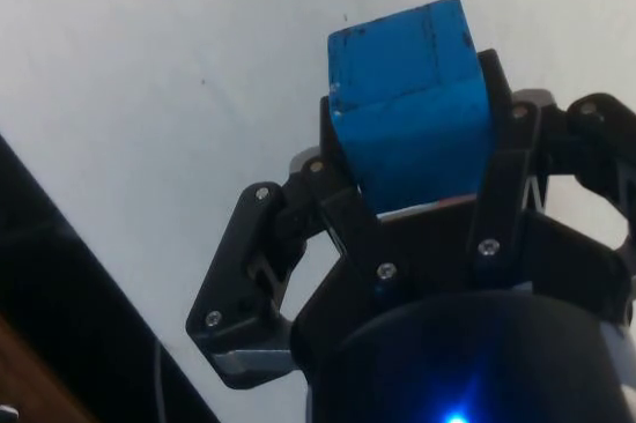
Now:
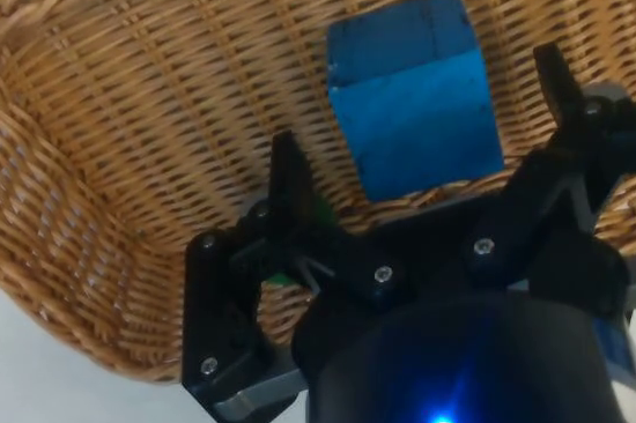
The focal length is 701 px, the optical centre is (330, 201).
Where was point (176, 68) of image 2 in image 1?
out of view
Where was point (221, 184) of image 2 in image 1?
out of view
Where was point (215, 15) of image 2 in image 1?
out of view
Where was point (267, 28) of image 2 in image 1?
out of view
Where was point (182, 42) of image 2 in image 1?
out of view
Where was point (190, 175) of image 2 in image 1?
out of view
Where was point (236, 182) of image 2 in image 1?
out of view
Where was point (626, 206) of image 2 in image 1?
out of view
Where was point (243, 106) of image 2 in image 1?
out of view
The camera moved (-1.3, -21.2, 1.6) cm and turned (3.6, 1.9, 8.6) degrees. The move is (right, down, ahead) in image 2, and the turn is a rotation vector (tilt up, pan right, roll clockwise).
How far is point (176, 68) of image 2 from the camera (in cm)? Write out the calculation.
Same point in image 1: out of view, so can't triangulate
Depth by eye ≈ 27.9 cm
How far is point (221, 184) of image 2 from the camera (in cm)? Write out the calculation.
Same point in image 1: out of view, so can't triangulate
Depth by eye ≈ 31.4 cm
